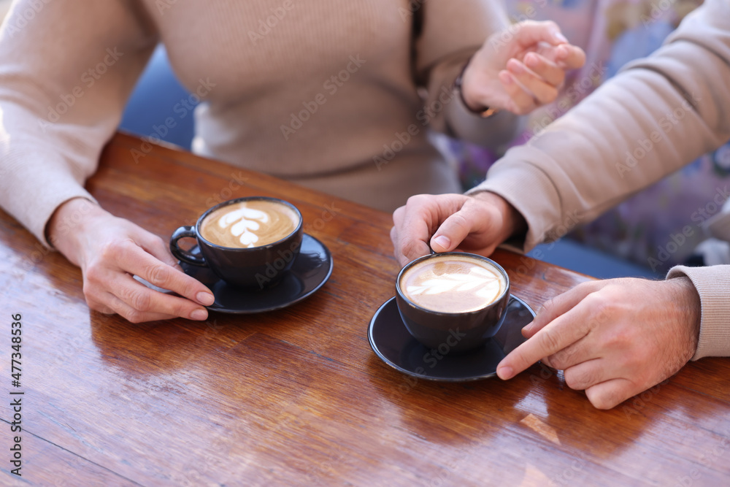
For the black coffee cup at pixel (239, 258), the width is 84 millimetres.
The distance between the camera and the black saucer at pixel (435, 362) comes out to 809 millimetres.
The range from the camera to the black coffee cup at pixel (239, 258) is 871 millimetres.
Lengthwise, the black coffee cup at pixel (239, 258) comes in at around 122 millimetres.
